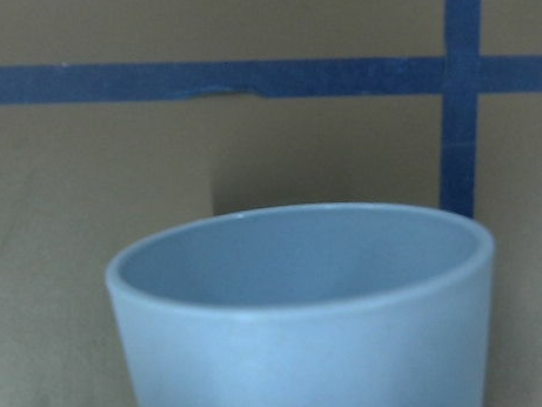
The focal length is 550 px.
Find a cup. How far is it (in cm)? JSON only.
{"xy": [305, 341], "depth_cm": 8.8}
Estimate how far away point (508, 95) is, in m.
0.152
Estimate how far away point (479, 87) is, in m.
0.151
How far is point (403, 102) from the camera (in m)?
0.151
